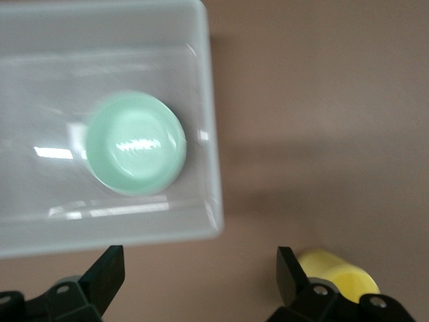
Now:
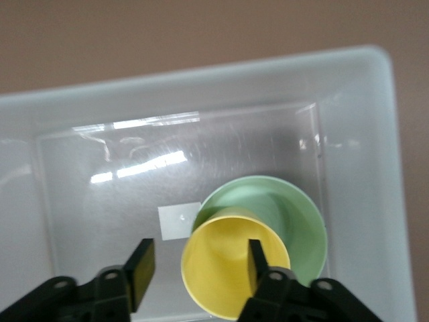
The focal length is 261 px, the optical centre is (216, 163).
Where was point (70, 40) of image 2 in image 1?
out of view
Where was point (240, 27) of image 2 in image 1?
out of view
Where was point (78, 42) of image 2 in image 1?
out of view
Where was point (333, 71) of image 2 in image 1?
[177, 11]
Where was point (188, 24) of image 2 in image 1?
out of view
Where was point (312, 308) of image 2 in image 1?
on the gripper
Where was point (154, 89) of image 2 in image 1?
[46, 16]
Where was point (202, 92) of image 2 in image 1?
[89, 25]
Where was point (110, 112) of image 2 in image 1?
[23, 40]
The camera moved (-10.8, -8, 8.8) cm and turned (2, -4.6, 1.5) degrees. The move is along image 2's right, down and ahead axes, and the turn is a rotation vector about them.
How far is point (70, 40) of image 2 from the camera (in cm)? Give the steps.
In image 1: out of view, so can't triangulate
Depth by eye: about 26.8 cm
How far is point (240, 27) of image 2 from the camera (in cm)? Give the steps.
In image 1: out of view, so can't triangulate
Depth by eye: about 26.6 cm
